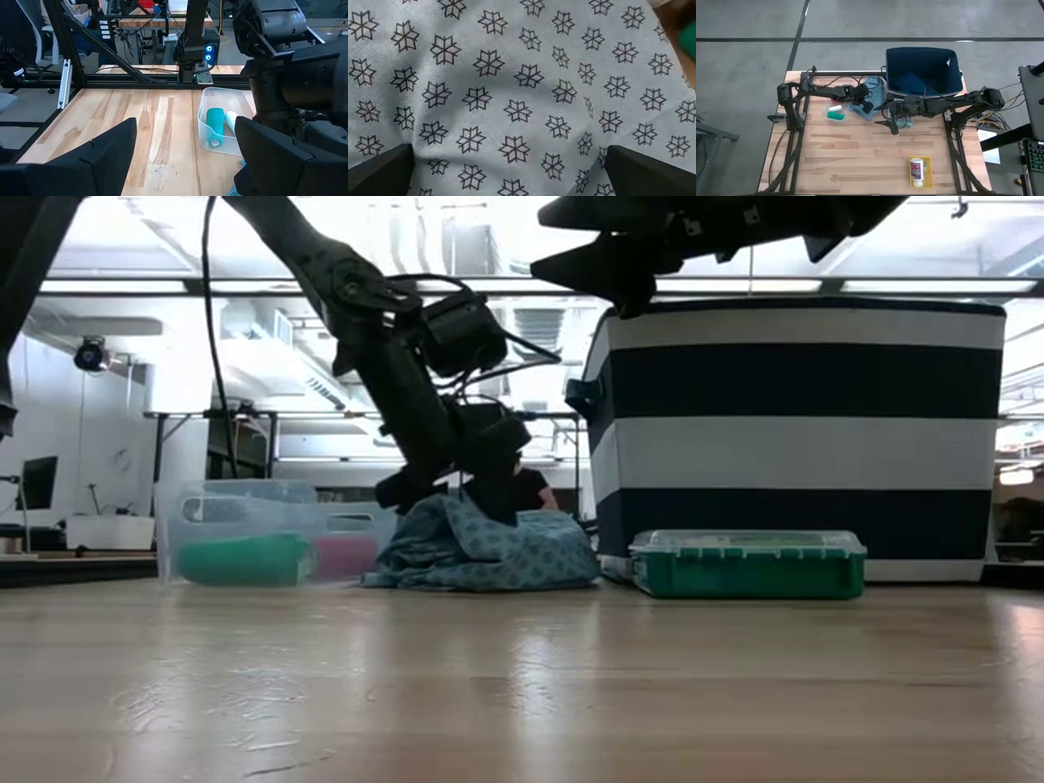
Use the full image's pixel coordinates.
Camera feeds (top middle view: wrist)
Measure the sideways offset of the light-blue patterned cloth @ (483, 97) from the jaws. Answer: Left by 0.011 m
